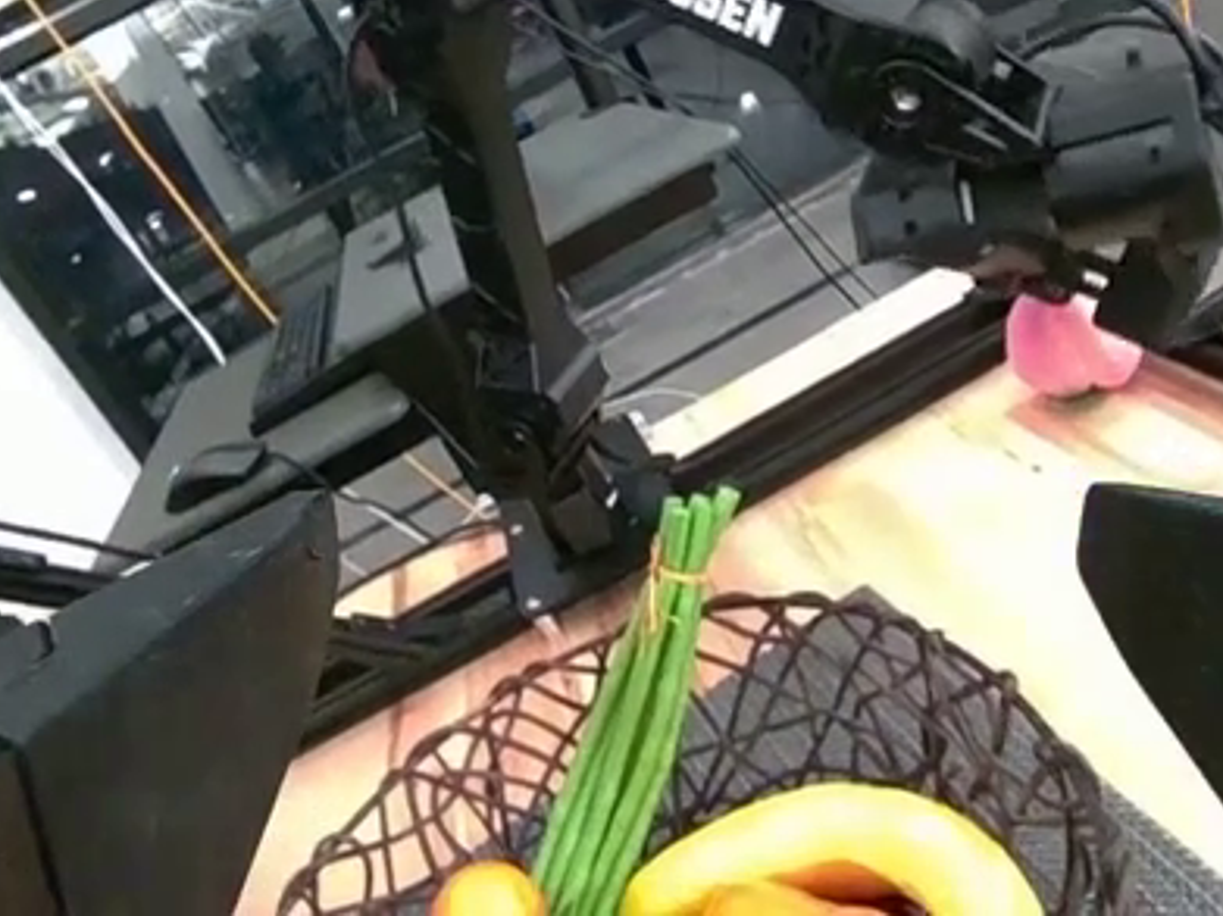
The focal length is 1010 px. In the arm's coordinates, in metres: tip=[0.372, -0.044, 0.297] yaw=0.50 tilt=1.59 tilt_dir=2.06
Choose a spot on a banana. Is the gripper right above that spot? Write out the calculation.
Banana: pixel (846, 833)
Where the gripper would land: below the image
Gap right in the image ≈ -0.033 m
Gap up in the image ≈ 0.178 m
Image right, in the arm's axes = (cos(yaw), sin(yaw)) = (cos(0.50), sin(0.50)) = (0.878, 0.479)
Image up, in the arm's axes = (-sin(yaw), cos(yaw)) = (-0.479, 0.878)
Move = gap right · image right + gap up · image up = -0.033 · (0.878, 0.479) + 0.178 · (-0.479, 0.878) = (-0.114, 0.140) m
Target = tip + move = (0.372, -0.044) + (-0.114, 0.140) = (0.258, 0.096) m
Length of the move = √((-0.114)² + 0.140²) = 0.181 m
Lined up (within 0.02 m)? 0.181 ≥ 0.02, so no
